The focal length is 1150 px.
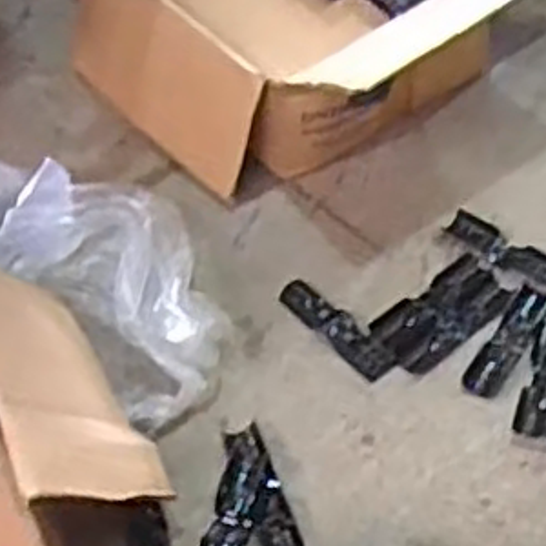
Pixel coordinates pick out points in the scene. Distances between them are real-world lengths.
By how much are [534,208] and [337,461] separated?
34.1cm

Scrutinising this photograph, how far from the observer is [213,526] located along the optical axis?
0.90 m

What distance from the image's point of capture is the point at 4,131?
125.6 centimetres

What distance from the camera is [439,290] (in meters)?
1.05

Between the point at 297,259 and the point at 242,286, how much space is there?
0.192 feet

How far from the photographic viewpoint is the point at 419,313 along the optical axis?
3.374 ft

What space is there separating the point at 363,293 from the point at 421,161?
0.19 metres

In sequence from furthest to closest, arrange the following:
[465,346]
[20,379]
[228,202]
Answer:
[228,202] > [465,346] > [20,379]

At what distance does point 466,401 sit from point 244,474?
0.20m

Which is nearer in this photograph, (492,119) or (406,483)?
(406,483)

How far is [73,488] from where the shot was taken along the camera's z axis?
833mm

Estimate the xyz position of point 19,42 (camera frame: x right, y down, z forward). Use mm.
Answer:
(-293, -266, 1369)

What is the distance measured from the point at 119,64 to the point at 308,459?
51.4 cm

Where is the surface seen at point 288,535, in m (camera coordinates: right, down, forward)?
(0.012, 0.208, 0.899)

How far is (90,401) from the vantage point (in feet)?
2.99

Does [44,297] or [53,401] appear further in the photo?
[44,297]

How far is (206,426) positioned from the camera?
0.97m

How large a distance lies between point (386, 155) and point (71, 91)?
1.186 ft

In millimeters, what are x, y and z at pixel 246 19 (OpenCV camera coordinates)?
(-27, -270, 1247)

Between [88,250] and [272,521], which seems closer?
[272,521]

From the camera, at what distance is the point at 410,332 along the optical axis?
101.5 cm

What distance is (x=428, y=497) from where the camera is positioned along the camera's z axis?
0.91 metres

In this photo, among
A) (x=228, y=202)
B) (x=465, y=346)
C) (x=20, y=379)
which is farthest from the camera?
(x=228, y=202)
